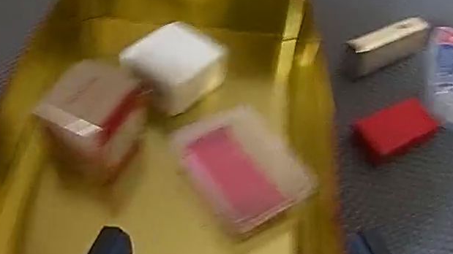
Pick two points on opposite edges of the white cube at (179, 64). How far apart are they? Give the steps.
Actual span ≈ 5.4 cm
Edge pixels: (151, 32), (207, 95)
Span in the image = √((207 − 151)² + (95 − 32)²) = 84 px
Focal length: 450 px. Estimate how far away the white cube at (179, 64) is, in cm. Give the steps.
Depth = focal length × actual span ÷ span in the image = 450 × 5.4 ÷ 84 = 28.9 cm
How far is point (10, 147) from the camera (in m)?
0.231
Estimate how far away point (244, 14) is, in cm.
33.5
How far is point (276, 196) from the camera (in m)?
0.227
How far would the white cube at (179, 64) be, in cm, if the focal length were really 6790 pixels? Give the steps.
Depth = focal length × actual span ÷ span in the image = 6790 × 5.4 ÷ 84 = 436.5 cm
